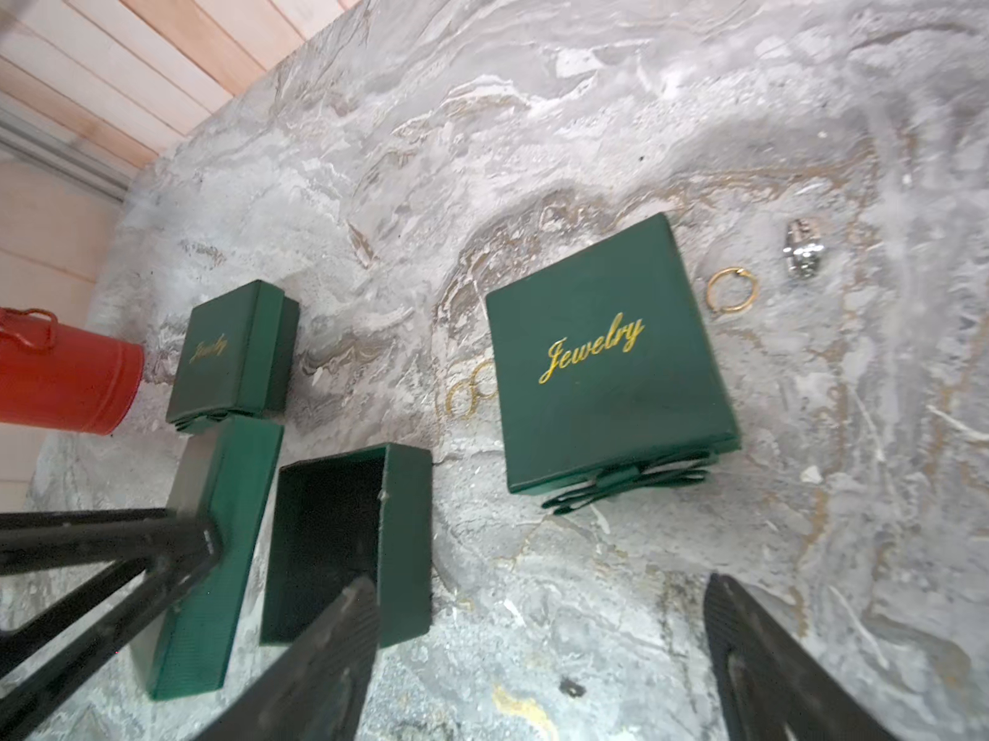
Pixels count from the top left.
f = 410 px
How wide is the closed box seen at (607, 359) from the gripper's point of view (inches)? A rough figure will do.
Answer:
3 inches
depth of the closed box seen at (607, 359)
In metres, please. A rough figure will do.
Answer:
Somewhere near 0.16 metres.
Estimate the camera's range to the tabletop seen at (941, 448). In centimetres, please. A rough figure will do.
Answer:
Approximately 14 centimetres.
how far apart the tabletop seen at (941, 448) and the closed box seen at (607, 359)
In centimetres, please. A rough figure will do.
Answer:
They're about 11 centimetres apart.
